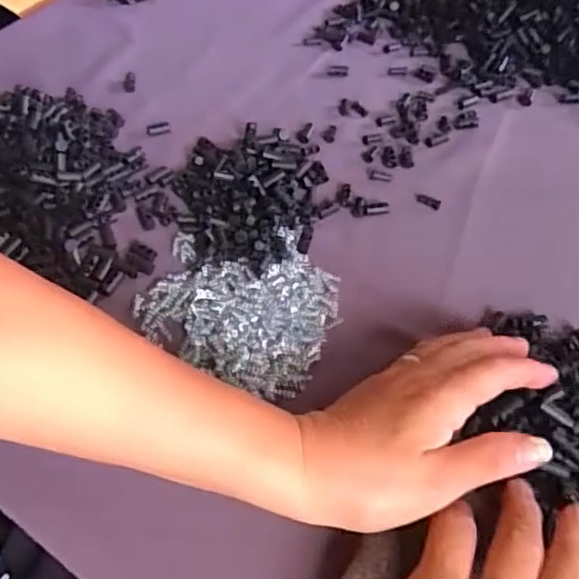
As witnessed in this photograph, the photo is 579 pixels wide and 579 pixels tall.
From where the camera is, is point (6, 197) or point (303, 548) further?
point (6, 197)

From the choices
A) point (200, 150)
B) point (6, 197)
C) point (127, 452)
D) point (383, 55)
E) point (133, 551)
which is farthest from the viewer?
point (383, 55)

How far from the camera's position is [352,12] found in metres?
0.606

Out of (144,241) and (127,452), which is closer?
(127,452)

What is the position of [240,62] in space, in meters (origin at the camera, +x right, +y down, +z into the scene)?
(-0.048, -0.214, 0.549)

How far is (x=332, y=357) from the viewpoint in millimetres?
383

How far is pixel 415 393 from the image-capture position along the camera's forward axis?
30.5 centimetres

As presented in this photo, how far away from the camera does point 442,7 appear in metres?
0.606

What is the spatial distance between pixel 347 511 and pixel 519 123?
1.300 ft

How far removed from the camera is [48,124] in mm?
453

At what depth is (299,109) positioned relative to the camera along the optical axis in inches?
20.45

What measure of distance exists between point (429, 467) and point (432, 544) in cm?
3.3

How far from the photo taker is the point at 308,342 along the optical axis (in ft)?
1.250

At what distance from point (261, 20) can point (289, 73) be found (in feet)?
0.280

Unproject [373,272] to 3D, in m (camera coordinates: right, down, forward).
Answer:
(0.056, -0.013, 0.428)

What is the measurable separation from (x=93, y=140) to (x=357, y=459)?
31.9cm

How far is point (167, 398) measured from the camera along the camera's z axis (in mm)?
274

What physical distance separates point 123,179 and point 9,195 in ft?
0.272

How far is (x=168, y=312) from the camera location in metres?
0.387

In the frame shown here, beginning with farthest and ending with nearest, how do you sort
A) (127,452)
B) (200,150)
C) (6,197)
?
(200,150) → (6,197) → (127,452)

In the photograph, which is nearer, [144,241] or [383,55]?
[144,241]

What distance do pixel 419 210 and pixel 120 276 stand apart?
0.230 meters

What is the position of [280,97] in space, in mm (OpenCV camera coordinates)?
(-10, -172, 526)
